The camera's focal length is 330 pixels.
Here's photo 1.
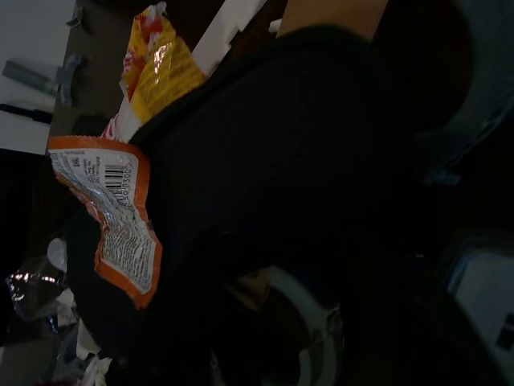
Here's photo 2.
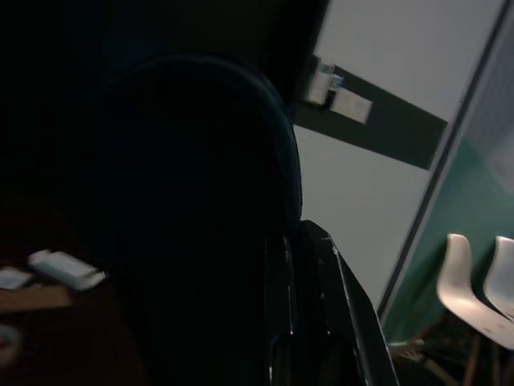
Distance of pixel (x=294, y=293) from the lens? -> 74 mm.
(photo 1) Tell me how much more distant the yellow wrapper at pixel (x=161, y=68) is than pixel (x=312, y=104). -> 73 mm.
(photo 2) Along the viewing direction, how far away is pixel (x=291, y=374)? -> 66 mm.
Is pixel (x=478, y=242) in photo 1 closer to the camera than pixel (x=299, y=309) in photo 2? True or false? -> False.
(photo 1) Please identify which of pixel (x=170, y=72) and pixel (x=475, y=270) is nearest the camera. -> Pixel (x=475, y=270).
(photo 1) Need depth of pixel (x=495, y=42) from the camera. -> 101 mm.
